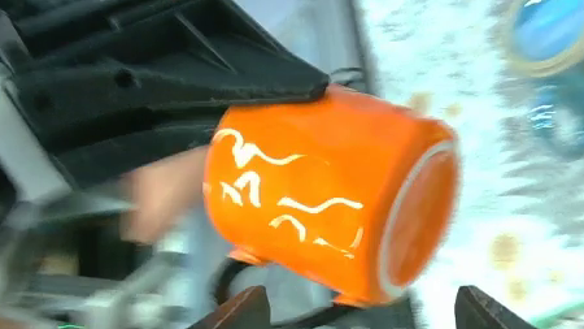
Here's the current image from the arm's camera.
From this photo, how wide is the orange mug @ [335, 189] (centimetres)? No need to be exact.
Looks like 10 cm.
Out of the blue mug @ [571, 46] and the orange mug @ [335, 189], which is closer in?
The orange mug sits closer.
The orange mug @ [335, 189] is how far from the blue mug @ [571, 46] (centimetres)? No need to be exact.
Estimated: 26 cm.
